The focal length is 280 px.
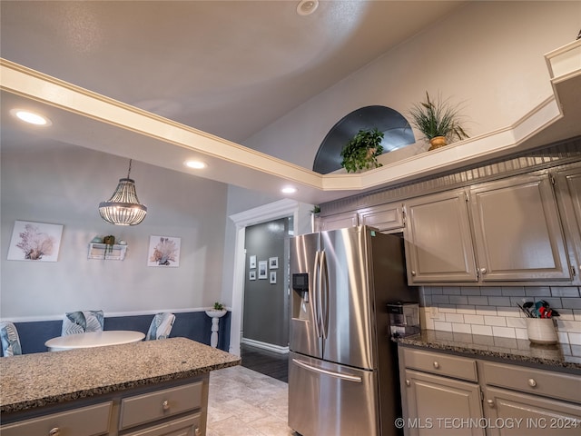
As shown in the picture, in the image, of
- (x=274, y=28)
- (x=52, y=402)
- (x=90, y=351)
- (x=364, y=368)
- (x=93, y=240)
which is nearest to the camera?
(x=52, y=402)

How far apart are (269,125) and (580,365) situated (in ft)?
14.6

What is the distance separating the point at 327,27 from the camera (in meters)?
2.74

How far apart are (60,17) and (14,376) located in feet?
9.03

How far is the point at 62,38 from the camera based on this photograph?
2.56 metres

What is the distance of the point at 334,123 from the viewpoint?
12.0 feet

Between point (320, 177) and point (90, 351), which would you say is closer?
point (90, 351)

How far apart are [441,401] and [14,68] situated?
3.13 meters

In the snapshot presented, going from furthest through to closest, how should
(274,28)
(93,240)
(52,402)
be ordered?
(93,240), (274,28), (52,402)

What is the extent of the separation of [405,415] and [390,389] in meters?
0.18

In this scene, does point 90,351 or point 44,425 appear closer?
point 44,425

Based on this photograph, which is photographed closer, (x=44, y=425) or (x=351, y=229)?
(x=44, y=425)

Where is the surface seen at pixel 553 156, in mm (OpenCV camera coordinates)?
(1730, -403, 1837)

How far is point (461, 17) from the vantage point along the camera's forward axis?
2.65 m

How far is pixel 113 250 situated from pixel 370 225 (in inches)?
153

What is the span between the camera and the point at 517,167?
6.48 ft

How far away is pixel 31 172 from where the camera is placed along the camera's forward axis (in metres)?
3.82

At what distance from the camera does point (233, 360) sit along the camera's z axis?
1.48 metres

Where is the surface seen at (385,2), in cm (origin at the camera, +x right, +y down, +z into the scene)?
(86, -195, 253)

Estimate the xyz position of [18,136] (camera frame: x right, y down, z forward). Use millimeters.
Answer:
(-3403, -1017, 3492)

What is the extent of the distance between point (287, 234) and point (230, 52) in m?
3.79

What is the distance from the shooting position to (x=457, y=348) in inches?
71.5

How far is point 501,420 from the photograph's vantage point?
163 cm
